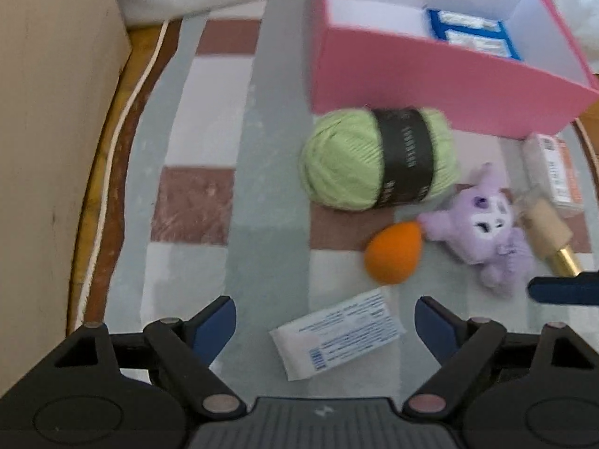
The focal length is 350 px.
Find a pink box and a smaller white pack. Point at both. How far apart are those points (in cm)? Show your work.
Pink box: pixel (377, 56), depth ≈ 24.3 cm
Smaller white pack: pixel (327, 338), depth ≈ 23.4 cm
Difference across the image ≈ 20.9 cm
Depth difference = 24.3 − 23.4 = 0.9 cm
Distance = √(difference across the image² + depth difference²) = √(20.9² + 0.9²) = 20.9 cm
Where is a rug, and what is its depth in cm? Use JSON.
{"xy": [218, 215], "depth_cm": 27.4}
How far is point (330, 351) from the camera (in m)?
0.231
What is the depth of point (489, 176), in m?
0.288
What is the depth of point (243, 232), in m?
0.273
